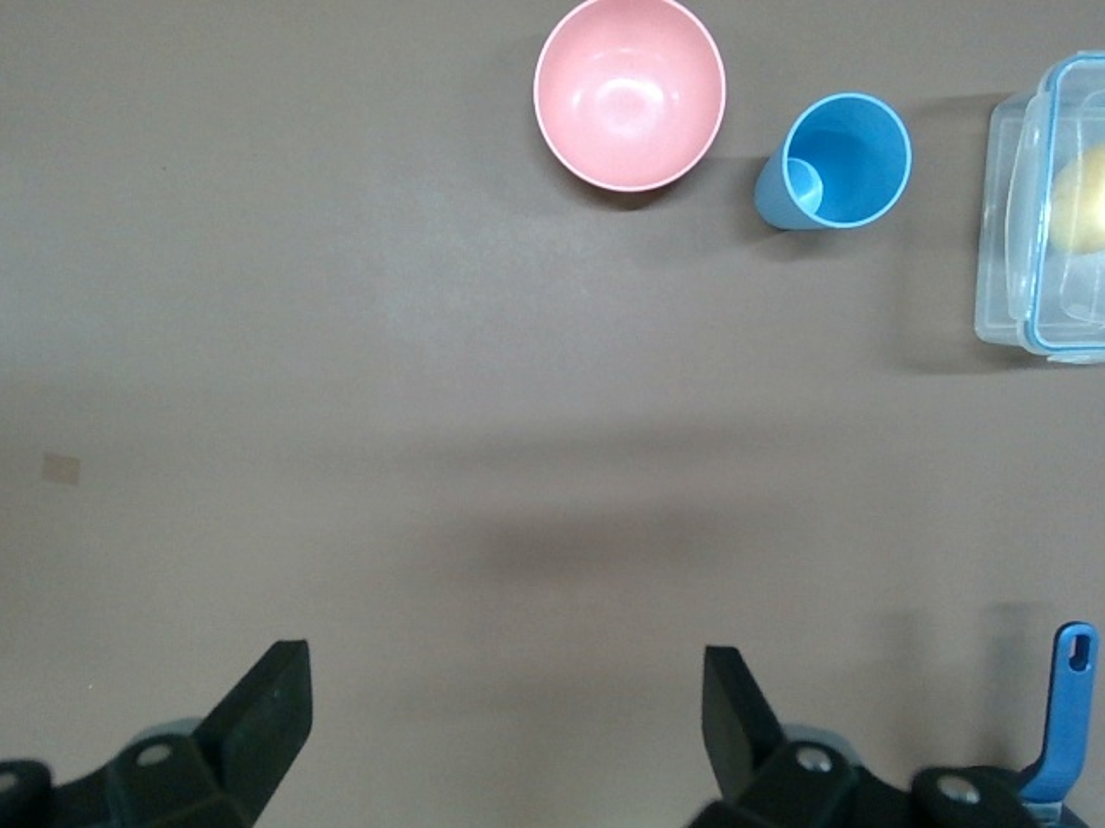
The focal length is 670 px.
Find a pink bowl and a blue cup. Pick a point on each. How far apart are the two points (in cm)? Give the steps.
Pink bowl: at (631, 73), depth ~ 50.4 cm
Blue cup: at (838, 171), depth ~ 50.1 cm
Offset across the image ~ 17.3 cm
Depth offset = 50.4 - 50.1 = 0.3 cm
Distance = sqrt(offset across the image**2 + depth offset**2) = sqrt(17.3**2 + 0.3**2) = 17.3 cm
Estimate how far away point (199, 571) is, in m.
0.56
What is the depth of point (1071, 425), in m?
0.56
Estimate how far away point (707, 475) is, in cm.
56.2
